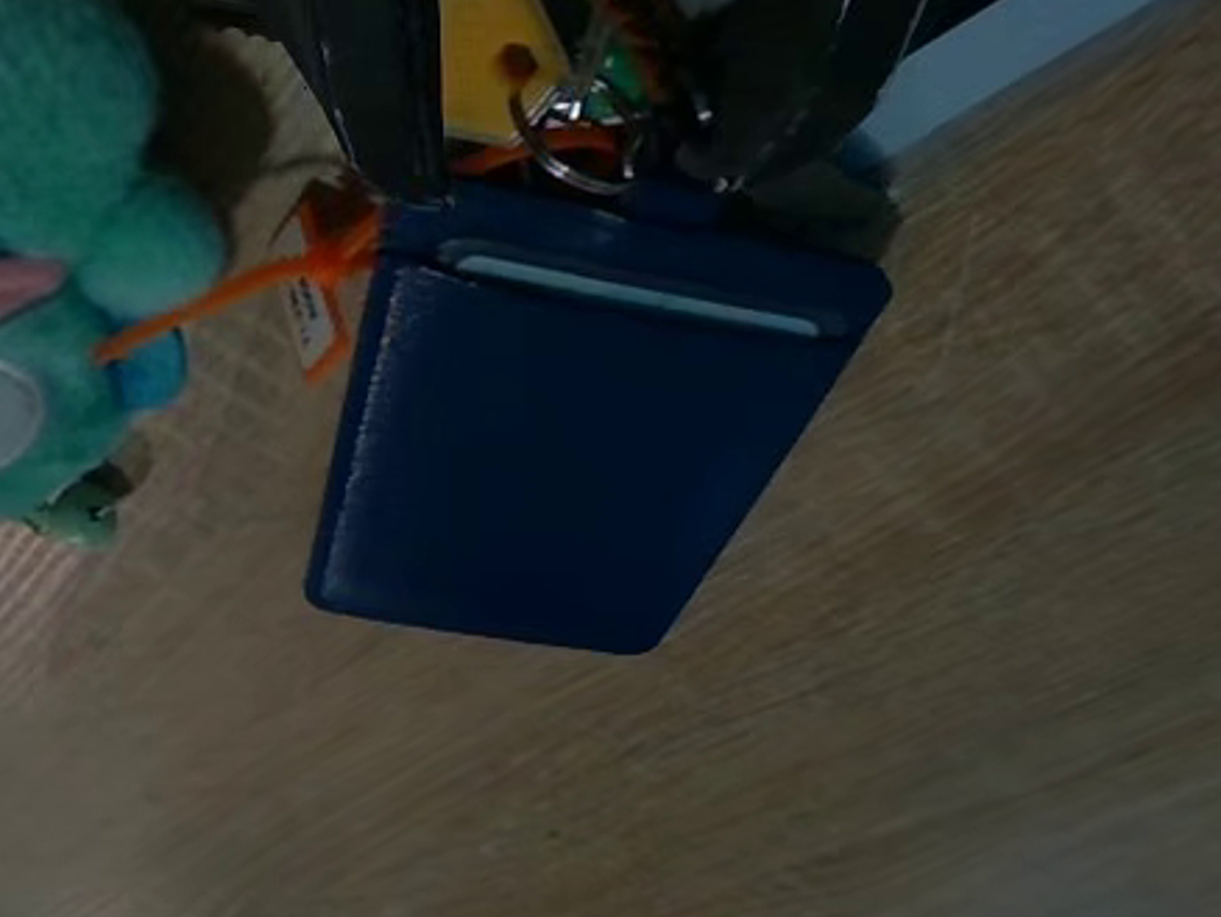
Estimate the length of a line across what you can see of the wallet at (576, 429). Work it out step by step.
Physical size ≈ 6.8 cm
Endpoints: (348, 384), (777, 470)
Size in pixels = sqrt((777 - 348)^2 + (470 - 384)^2) = 438 px
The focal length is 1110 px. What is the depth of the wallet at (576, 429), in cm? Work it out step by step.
Depth = focal length * physical size / size in pixels = 1110 * 6.8 / 438 = 17.2 cm
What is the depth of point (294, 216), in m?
0.165
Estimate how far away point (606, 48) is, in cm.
13.1
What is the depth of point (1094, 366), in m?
0.161
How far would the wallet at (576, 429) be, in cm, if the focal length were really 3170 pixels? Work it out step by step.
Depth = focal length * physical size / size in pixels = 3170 * 6.8 / 438 = 49.2 cm
